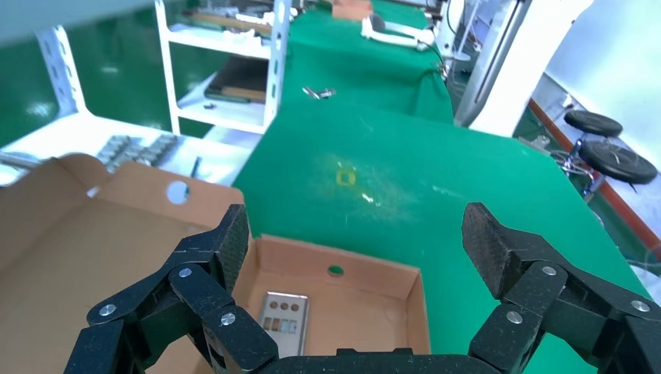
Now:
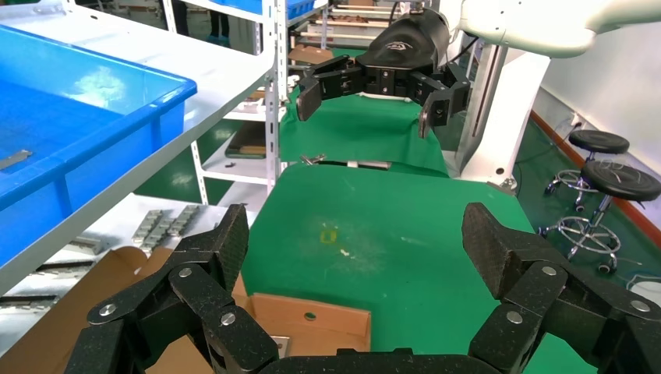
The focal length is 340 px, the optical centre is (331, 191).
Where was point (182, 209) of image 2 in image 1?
[155, 137]
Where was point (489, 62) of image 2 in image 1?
[506, 20]
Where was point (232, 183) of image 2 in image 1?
[213, 126]
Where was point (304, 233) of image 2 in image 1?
[316, 171]
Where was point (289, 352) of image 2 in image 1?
[307, 316]
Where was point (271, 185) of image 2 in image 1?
[269, 118]
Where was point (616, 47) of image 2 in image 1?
[621, 28]
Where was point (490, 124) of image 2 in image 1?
[496, 90]
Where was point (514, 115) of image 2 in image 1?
[522, 83]
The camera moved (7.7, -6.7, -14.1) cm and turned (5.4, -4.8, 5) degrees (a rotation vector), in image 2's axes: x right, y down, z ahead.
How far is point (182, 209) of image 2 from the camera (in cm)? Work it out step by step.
In image 1: (155, 137)
Lens distortion: small
Without the rotation = (155, 137) rotated by (-5.4, 4.8, -5) degrees = (189, 184)
Shift in y = 184 - 209 = -25 px
Pixels from centre = 184 - 191 = -7 px
Depth = (focal length * move down - pixels from centre * move ahead) / shift = (340 * (-6.7) - (-7) * (-14.1)) / (-25) = (-2278 - 98.7) / (-25) = -2376.7 / (-25) = 95.1 cm
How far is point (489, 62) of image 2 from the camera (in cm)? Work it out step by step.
In image 1: (506, 20)
Lens distortion: small
Without the rotation = (506, 20) rotated by (-5.4, 4.8, -5) degrees = (520, 36)
Shift in x = 520 - 489 = 31 px
Pixels from centre = 520 - 331 = 189 px
Depth = (focal length * move right - pixels from centre * move ahead) / shift = (340 * 7.7 - 189 * (-14.1)) / 31 = (2618 - (-2664.9)) / 31 = 5282.9 / 31 = 170.4 cm
